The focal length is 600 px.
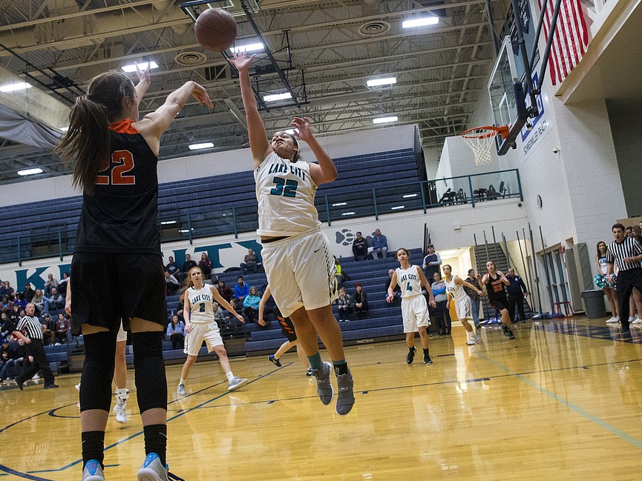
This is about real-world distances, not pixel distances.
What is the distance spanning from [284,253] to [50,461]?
2.49 metres

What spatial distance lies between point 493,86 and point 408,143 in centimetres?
487

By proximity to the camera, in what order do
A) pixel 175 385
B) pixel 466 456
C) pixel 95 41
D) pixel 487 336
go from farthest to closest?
pixel 95 41
pixel 487 336
pixel 175 385
pixel 466 456

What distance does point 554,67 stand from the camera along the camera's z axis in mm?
14193

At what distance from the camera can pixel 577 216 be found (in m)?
14.8

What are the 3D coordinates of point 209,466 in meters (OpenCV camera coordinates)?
(-0.69, 1.40, 3.73)

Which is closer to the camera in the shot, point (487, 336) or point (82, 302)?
point (82, 302)

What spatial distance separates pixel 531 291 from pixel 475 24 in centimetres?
811

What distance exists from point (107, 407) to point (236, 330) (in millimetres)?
13585

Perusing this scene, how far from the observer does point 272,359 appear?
1049 cm

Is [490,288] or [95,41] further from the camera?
[95,41]

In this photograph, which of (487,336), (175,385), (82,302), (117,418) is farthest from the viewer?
(487,336)

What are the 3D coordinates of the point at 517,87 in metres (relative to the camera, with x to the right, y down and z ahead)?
(2.54, -1.99, 7.82)

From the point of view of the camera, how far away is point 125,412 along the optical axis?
6.58 metres

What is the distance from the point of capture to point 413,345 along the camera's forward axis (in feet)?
29.6

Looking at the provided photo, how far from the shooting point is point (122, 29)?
53.1 feet

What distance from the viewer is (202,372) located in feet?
40.1

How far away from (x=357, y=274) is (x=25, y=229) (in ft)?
44.5

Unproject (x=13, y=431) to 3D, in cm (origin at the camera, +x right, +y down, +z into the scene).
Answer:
(-328, 204, 633)

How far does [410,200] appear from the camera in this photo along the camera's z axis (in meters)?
20.0

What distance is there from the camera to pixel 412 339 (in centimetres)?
917

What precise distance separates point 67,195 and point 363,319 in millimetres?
14637
